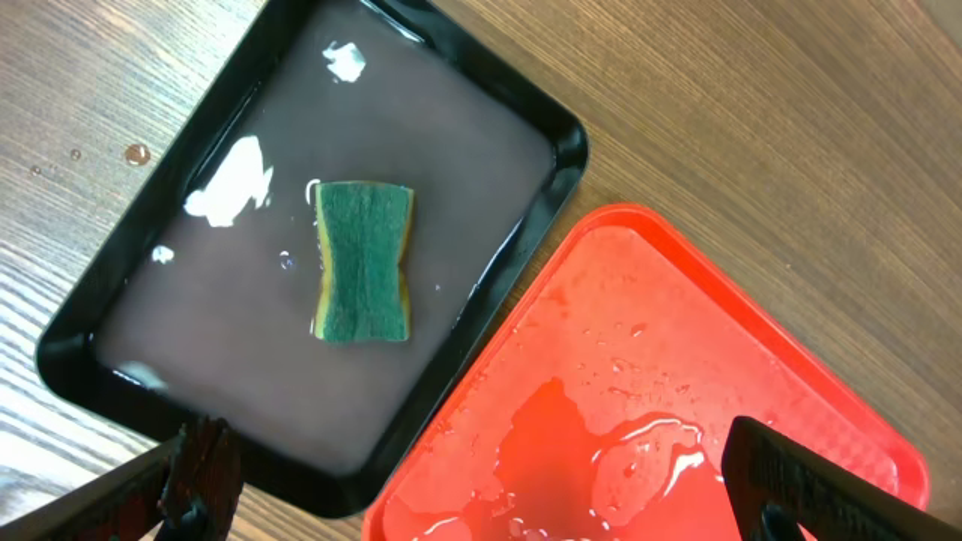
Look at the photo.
Q: if the hand moves 400mm straight ahead, does it still fall short of the green-and-yellow sponge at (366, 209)
(Y/N)
A: N.
Q: distance left right from fingers to the green-and-yellow sponge? Use a full sentence.
A: The left/right gap between the gripper fingers and the green-and-yellow sponge measures 63mm left.
